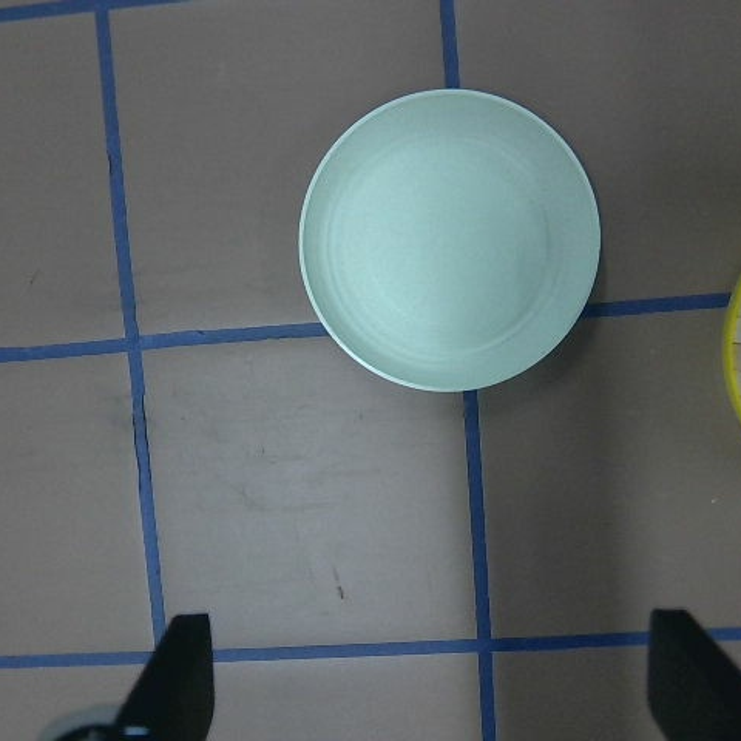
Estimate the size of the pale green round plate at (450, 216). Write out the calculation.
Real span ≈ 19.7 cm
Edges: (450, 90), (450, 389)
Span in pixels = 389 - 90 = 299 px
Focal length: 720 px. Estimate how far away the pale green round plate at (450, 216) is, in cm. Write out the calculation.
Distance from the camera = focal length · real span / span in pixels = 720 · 19.7 / 299 = 47.4 cm
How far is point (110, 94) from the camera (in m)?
0.505
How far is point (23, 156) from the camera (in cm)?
51.3
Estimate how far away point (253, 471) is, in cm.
52.1
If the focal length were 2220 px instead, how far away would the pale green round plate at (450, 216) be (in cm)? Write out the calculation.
Distance from the camera = focal length · real span / span in pixels = 2220 · 19.7 / 299 = 146.3 cm
